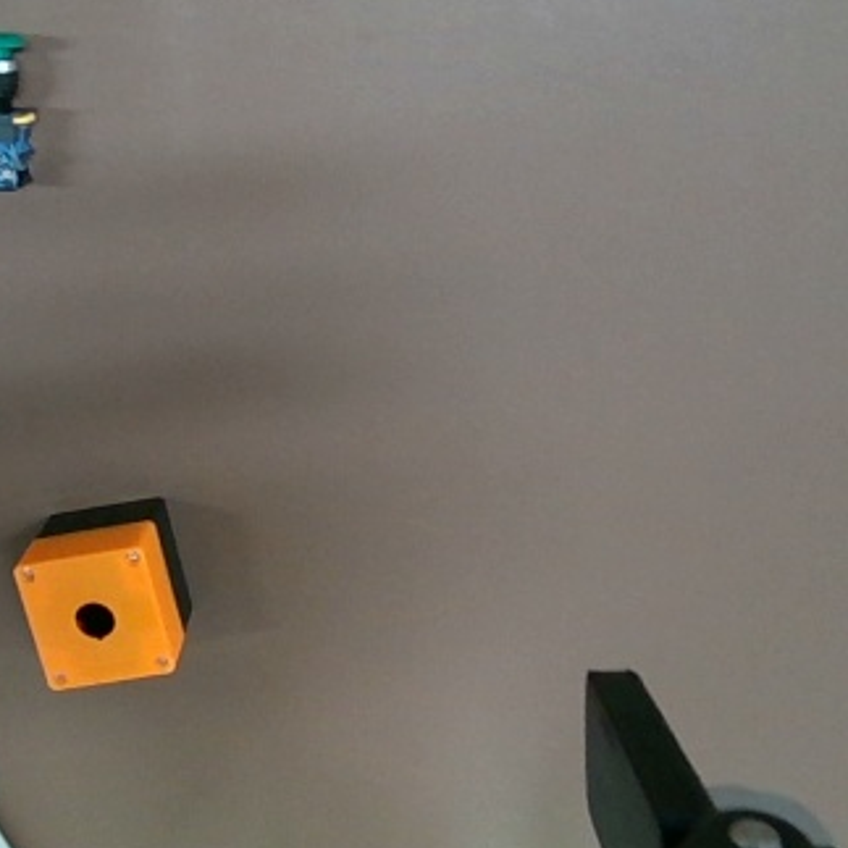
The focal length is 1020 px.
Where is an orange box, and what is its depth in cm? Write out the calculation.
Position in the image: (101, 581)
Edges: (88, 511), (119, 681)
Apparent size = √((119 − 88)² + (681 − 511)²) = 173 px
Physical size ≈ 9.6 cm
Distance = focal length × physical size ÷ apparent size = 1020 × 9.6 ÷ 173 = 56.6 cm
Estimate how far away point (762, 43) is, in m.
0.524
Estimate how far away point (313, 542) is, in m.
0.602
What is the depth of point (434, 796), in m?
0.649
